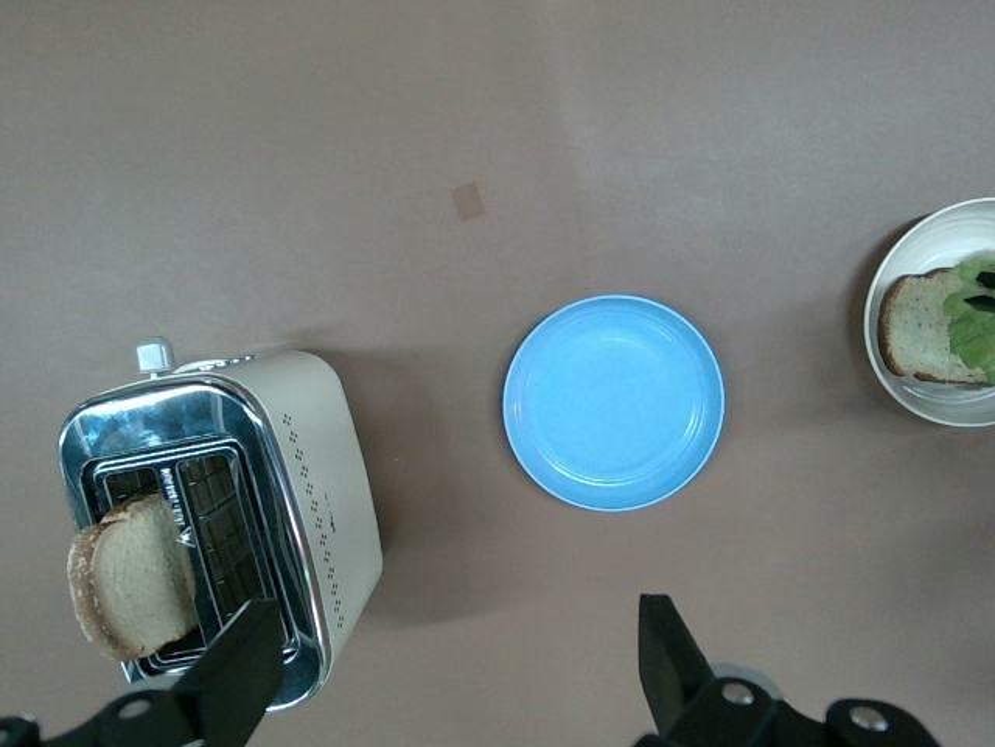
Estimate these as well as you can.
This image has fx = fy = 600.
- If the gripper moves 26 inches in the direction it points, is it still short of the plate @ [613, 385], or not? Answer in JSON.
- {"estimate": false}
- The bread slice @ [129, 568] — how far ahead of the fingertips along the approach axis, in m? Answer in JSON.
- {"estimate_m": 0.216}
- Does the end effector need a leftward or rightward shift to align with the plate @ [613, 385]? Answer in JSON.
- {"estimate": "right"}
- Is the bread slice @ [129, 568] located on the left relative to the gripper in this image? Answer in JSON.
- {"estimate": true}
